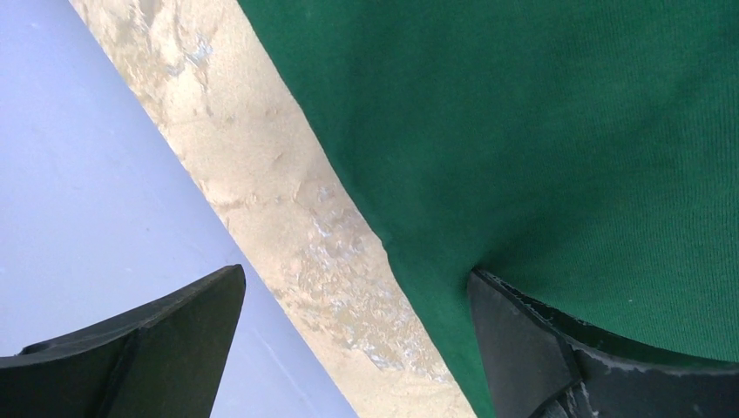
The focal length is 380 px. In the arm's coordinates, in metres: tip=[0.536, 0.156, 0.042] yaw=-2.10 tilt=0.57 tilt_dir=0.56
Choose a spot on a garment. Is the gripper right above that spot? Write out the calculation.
Garment: at (522, 121)
Going straight down, the gripper lands at: (382, 241)
Offset right in the image ≈ 0.045 m
Offset up in the image ≈ 0.065 m
Image right, in the arm's axes = (cos(yaw), sin(yaw)) = (cos(-2.10), sin(-2.10)) = (-0.505, -0.863)
Image up, in the arm's axes = (-sin(yaw), cos(yaw)) = (0.863, -0.505)
Move = offset right × image right + offset up × image up = 0.045 × (-0.505, -0.863) + 0.065 × (0.863, -0.505) = (0.033, -0.072) m
Target = tip + move = (0.536, 0.156) + (0.033, -0.072) = (0.569, 0.084) m
Length of the move = √(0.033² + (-0.072)²) = 0.079 m
Lined up (within 0.02 m)? 0.079 ≥ 0.02, so no
